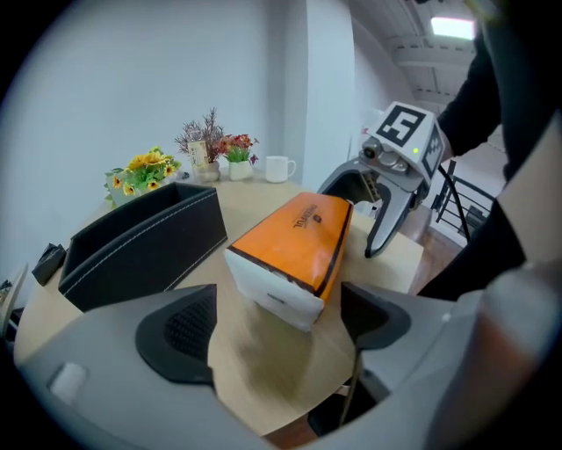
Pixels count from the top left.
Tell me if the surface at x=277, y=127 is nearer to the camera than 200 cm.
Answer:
yes
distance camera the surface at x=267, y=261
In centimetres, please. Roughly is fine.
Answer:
9 cm, roughly.
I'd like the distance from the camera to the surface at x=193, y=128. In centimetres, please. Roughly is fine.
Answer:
Approximately 36 cm.
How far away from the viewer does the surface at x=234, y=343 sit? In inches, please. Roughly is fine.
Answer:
Roughly 4 in from the viewpoint.
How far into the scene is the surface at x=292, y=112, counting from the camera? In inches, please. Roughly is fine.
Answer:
The depth is 30 in.
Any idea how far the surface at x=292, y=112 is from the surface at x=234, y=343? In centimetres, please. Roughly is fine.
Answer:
The distance is about 112 cm.
